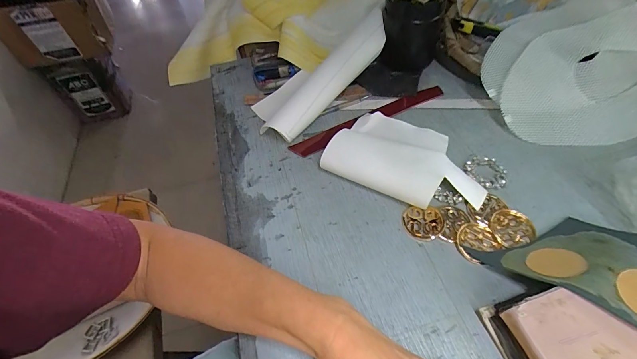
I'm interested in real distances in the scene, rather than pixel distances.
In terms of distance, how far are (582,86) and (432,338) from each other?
1.306ft

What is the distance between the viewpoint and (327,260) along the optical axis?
1.104 feet

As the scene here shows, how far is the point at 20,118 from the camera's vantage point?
122.4 cm

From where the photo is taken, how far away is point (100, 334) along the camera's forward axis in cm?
51.3

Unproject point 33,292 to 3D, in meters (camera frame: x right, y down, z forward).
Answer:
(-0.207, 0.082, 0.223)

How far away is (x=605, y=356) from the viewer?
0.234m

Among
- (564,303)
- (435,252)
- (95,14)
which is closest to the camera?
(564,303)

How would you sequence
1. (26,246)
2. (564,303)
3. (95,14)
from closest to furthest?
1. (26,246)
2. (564,303)
3. (95,14)

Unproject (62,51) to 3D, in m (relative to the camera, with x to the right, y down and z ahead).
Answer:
(-1.201, -0.597, 1.437)

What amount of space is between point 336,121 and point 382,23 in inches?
6.89

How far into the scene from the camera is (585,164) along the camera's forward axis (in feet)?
1.299

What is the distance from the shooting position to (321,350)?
0.237 metres

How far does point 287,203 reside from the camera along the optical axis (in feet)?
1.266

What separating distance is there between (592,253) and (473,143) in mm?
185

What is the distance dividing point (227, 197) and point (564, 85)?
0.479 m

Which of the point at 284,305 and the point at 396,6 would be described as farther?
the point at 396,6

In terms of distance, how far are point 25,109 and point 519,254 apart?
5.551ft

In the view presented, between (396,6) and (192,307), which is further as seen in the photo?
(396,6)

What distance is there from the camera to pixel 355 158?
39.9 cm

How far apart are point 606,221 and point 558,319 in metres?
0.169

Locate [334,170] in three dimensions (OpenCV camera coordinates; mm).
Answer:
(21, -12, 402)

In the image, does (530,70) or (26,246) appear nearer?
(26,246)

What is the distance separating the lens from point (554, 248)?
12.24 inches
